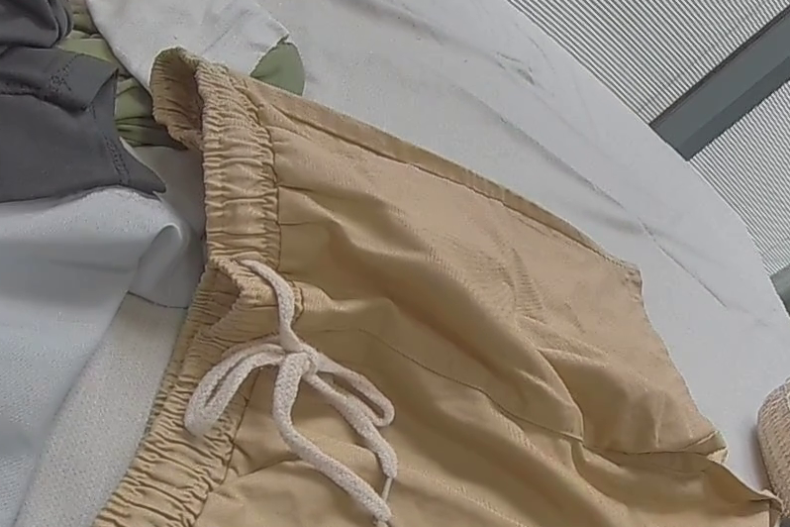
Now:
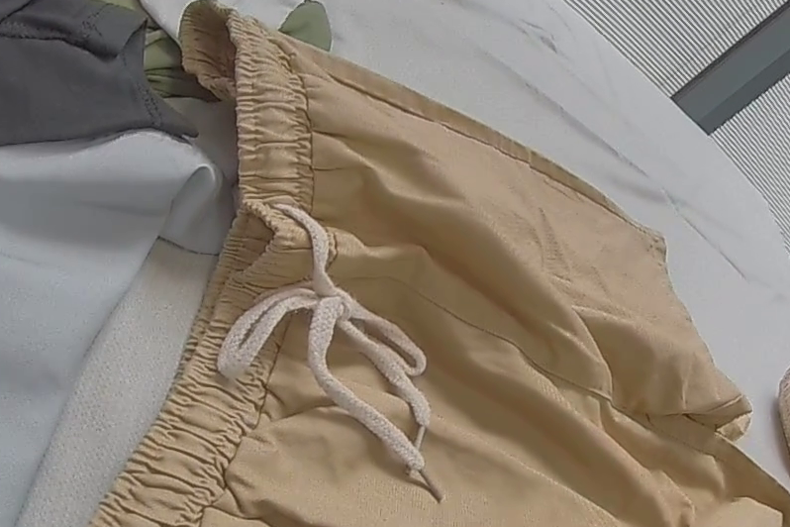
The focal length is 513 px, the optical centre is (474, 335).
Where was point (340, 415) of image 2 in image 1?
[305, 469]
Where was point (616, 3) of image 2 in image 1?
[594, 32]
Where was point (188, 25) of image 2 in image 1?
[159, 73]
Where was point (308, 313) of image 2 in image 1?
[274, 369]
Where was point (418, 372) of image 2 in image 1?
[386, 423]
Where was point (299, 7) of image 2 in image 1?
[272, 51]
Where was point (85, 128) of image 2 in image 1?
[53, 186]
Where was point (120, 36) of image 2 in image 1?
[89, 89]
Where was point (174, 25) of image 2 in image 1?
[145, 73]
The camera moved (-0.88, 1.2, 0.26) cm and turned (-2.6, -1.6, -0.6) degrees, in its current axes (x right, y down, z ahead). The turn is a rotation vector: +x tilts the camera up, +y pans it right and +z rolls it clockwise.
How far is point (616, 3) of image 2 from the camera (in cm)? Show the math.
Match in image 1: (594, 32)
Lens distortion: too large to triangulate
Depth by eye ~ 112.7 cm
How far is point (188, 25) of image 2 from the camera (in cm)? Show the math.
Match in image 1: (159, 73)
Lens distortion: too large to triangulate
Depth by eye ~ 20.9 cm
